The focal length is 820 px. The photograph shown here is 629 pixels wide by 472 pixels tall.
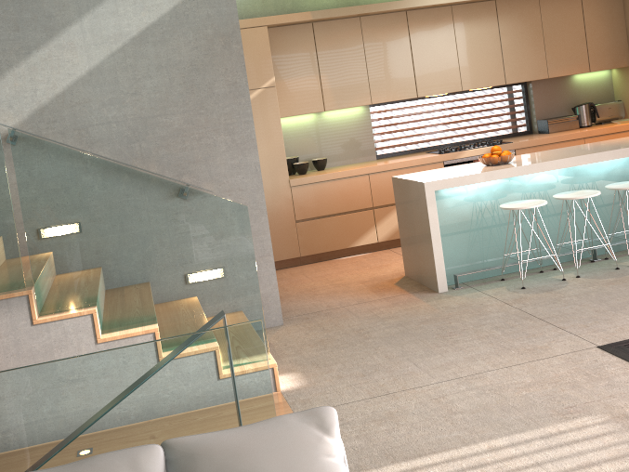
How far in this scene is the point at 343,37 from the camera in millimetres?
8530

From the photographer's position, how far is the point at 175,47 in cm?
595

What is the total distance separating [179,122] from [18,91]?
45.7 inches

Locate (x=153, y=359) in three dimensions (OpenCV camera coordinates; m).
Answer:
(-0.53, 0.40, 2.74)

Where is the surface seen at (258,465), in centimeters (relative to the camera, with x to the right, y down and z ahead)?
(-14, 58, 216)

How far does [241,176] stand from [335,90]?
274 centimetres

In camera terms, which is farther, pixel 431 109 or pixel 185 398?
pixel 431 109

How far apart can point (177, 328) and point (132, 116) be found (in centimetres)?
184

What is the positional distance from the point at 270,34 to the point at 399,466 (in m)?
5.56

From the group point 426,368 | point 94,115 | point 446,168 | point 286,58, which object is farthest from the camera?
point 286,58

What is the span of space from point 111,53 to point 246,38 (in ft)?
8.03

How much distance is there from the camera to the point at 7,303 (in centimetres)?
457

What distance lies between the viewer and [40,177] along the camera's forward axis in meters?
4.60

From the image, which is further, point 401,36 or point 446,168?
point 401,36

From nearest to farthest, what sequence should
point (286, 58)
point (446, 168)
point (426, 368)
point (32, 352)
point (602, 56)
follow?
point (32, 352)
point (426, 368)
point (446, 168)
point (286, 58)
point (602, 56)

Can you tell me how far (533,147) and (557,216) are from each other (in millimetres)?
2102

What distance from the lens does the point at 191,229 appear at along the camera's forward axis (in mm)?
4833

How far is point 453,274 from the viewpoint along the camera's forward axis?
22.2 ft

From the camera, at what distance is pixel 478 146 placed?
9.00m

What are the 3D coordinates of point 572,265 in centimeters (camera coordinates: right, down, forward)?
(216, 24, 696)

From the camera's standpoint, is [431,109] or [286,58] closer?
[286,58]

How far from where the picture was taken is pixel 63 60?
5.78 meters

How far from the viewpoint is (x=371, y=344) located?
18.5ft
